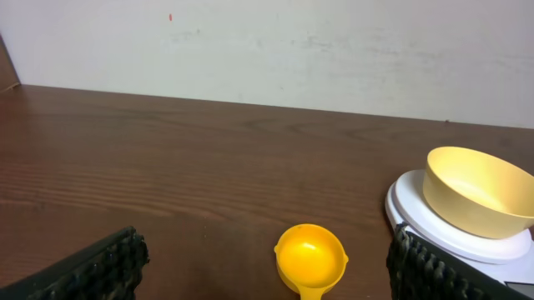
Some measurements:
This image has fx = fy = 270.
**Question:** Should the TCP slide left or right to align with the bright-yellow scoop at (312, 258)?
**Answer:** right

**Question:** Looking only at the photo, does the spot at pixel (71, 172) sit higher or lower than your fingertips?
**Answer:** higher

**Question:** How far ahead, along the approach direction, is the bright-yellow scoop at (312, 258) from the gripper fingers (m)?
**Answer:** 0.125 meters

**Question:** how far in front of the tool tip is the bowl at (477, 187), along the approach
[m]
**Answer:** 0.210 meters

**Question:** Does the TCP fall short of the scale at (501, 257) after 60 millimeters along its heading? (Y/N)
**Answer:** Y

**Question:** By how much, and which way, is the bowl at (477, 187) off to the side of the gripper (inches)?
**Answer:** right: 10.3 inches

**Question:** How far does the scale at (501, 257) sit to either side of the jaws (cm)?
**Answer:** right: 23.0 centimeters

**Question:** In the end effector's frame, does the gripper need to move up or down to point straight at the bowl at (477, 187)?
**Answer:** down

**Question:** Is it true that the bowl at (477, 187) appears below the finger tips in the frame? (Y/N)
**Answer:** N

